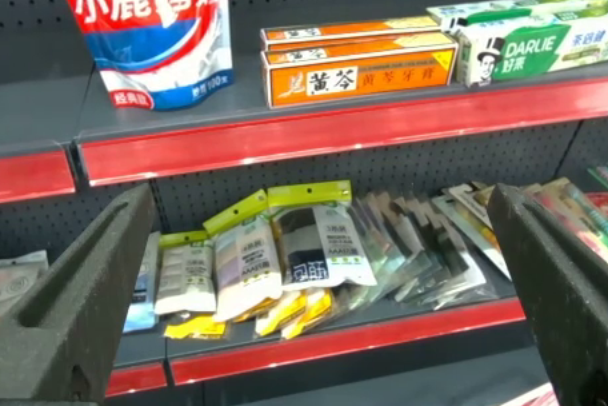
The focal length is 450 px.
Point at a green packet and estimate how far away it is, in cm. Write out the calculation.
Pixel: (519, 47)
Endpoints: (551, 15), (560, 68)
Apparent size = √((560 − 551)² + (68 − 15)²) = 54 px
Physical size ≈ 5.8 cm
Depth = focal length × physical size / apparent size = 450 × 5.8 / 54 = 48.3 cm
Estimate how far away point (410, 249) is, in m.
0.787
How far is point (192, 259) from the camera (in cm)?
80.3
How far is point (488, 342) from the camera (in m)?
1.087
